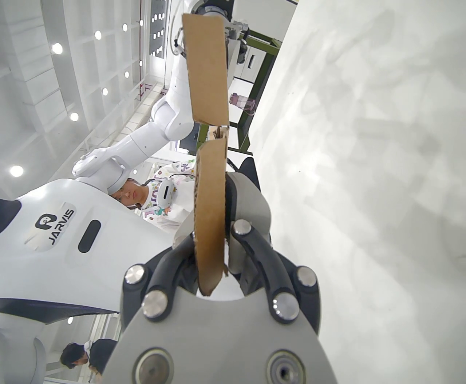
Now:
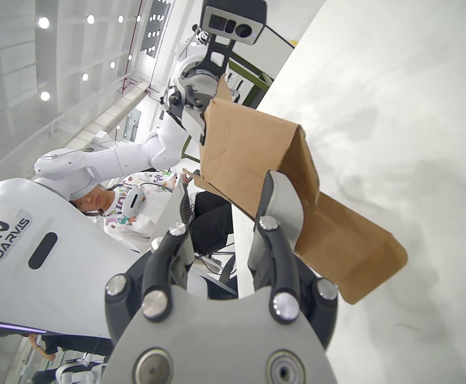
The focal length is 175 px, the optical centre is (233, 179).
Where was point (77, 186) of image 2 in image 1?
[111, 179]
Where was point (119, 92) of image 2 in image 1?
[138, 100]
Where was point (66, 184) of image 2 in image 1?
[100, 178]
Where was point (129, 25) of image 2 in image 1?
[134, 31]
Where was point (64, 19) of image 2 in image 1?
[74, 40]
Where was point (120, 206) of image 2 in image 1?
[154, 199]
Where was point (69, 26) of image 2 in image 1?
[80, 46]
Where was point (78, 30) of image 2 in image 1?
[90, 48]
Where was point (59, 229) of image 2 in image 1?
[101, 217]
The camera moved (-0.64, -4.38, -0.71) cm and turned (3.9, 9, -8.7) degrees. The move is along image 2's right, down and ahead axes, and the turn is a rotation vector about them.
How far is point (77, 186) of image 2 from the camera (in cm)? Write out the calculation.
Match in image 1: (111, 179)
Lens distortion: too large to triangulate
Depth ≈ 46.3 cm
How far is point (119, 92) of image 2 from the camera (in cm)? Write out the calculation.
Match in image 1: (138, 100)
Lens distortion: too large to triangulate
Depth ≈ 548.8 cm
